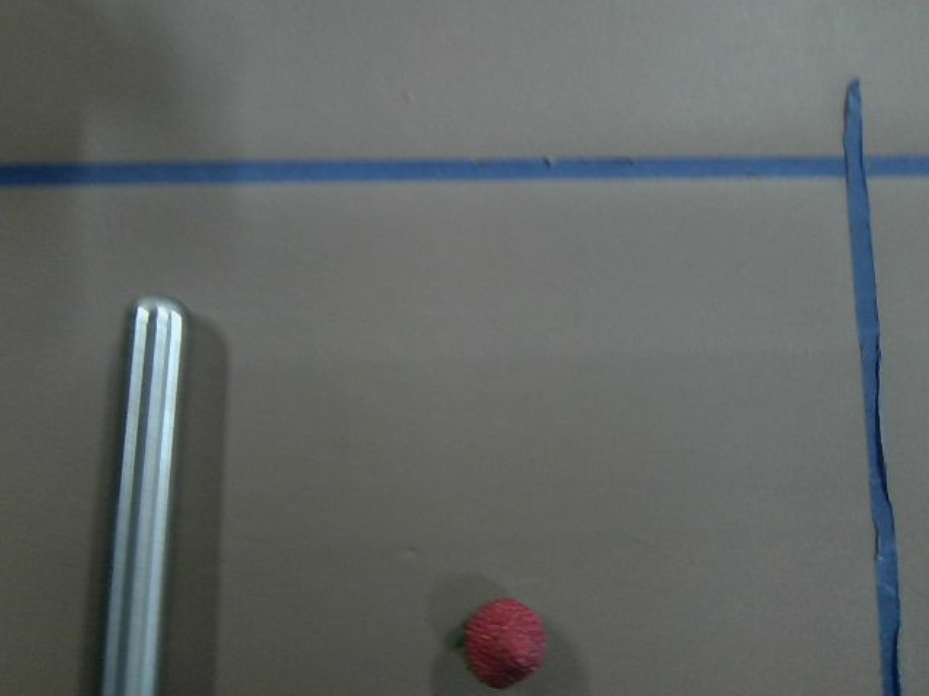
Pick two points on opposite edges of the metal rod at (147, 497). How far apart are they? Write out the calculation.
Physical size ≈ 1.8 cm
Edges: (119, 495), (170, 499)
Apparent size = √((170 - 119)² + (499 - 495)²) = 51 px
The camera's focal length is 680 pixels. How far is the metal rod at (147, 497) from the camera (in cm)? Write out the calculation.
Depth = focal length × physical size / apparent size = 680 × 1.8 / 51 = 24.0 cm
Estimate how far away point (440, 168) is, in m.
0.284
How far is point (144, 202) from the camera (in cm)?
27.8
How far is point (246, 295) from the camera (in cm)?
27.6
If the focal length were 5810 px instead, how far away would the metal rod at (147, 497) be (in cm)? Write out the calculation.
Depth = focal length × physical size / apparent size = 5810 × 1.8 / 51 = 205.1 cm
